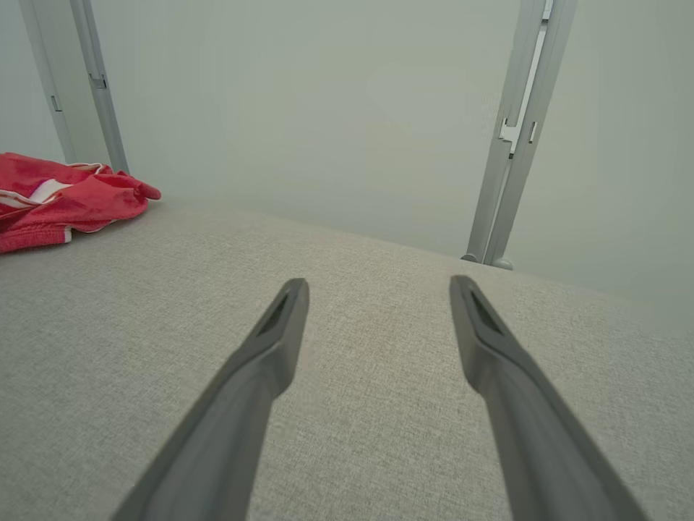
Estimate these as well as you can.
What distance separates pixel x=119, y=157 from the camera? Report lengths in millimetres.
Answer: About 1012 mm
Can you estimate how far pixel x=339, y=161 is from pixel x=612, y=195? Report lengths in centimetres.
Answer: About 51.3 cm
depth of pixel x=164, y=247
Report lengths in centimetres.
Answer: About 41.3 cm
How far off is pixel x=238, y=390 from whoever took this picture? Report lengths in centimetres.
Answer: About 7.2 cm
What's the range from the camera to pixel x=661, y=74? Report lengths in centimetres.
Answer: About 48.5 cm
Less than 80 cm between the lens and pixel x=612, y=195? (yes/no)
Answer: Yes
